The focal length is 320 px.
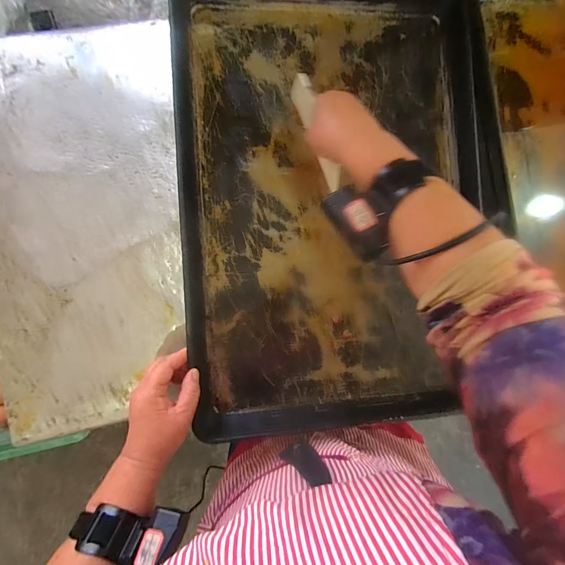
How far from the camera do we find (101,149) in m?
0.451

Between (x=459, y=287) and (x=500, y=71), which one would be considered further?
(x=500, y=71)

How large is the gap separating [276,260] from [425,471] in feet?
1.388

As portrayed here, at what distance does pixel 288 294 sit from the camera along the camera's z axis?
18.09 inches

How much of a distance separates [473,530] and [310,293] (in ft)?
1.038

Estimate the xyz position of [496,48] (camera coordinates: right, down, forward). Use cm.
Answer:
(33.5, -36.7, 44.9)

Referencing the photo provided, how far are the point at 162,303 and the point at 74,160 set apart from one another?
0.742ft

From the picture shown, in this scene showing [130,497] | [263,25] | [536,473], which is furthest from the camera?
[263,25]

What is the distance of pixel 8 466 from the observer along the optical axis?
1211mm

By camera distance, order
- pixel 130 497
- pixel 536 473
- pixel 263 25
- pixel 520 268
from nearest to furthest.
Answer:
pixel 536 473 < pixel 520 268 < pixel 130 497 < pixel 263 25

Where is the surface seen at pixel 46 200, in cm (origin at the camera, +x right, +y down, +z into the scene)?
(-30.9, -11.1, 45.0)

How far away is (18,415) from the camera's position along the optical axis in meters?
0.460

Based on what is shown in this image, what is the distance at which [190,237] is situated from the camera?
419mm

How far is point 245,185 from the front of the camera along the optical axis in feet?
1.477

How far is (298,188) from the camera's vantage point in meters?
0.453

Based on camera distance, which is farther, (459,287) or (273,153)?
(273,153)

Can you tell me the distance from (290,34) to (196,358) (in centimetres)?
47.2

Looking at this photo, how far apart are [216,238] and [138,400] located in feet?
0.707

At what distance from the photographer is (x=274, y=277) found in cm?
45.8

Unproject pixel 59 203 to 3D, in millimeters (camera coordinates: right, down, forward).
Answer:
(-293, -108, 451)

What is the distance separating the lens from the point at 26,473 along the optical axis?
1.225 meters

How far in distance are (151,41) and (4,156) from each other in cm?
25.0

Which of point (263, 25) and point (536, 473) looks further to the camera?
point (263, 25)
